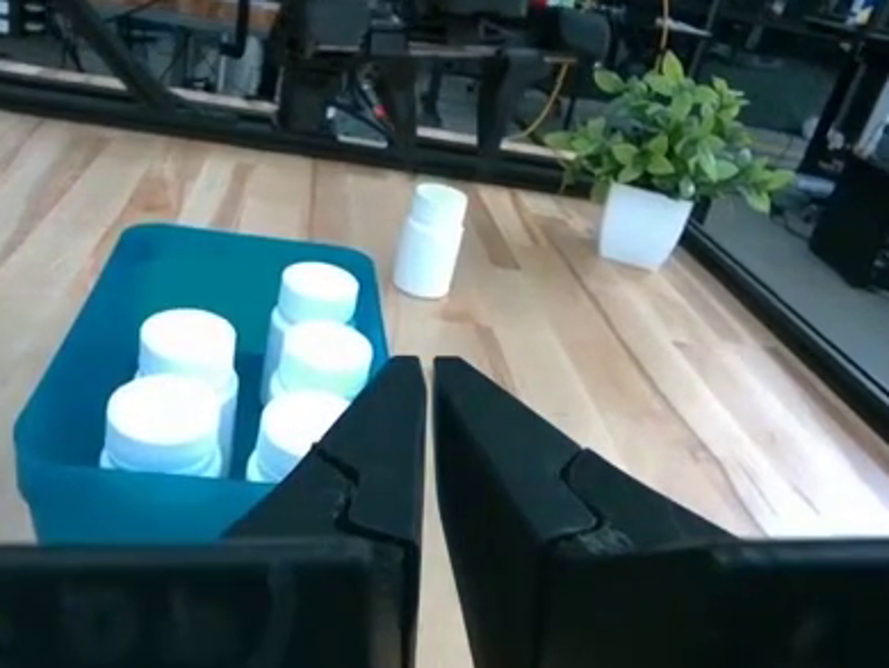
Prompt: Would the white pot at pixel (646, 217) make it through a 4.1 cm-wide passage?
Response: No

